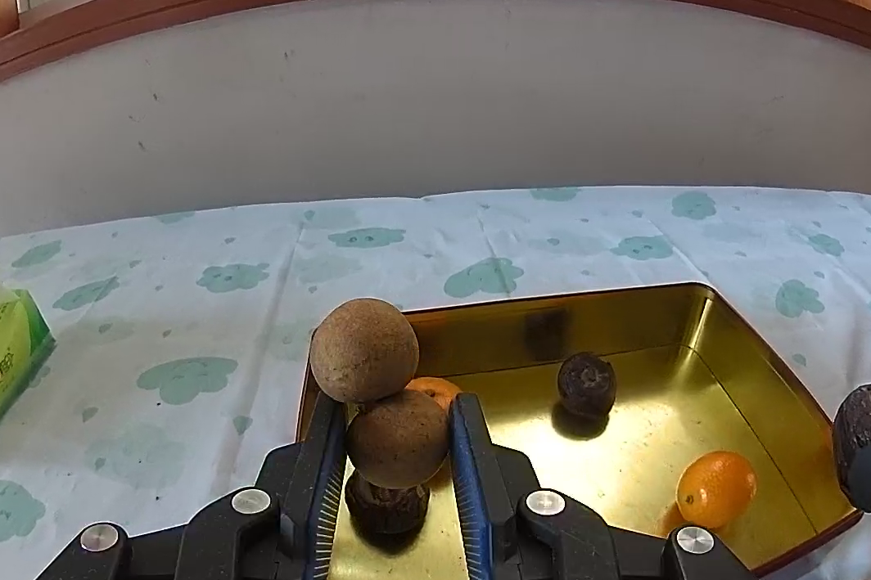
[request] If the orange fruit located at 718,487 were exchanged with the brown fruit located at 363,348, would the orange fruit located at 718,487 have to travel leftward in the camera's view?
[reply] yes
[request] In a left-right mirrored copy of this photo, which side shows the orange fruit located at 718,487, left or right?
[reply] left
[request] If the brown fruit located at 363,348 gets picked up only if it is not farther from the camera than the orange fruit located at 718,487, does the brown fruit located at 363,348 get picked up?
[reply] yes
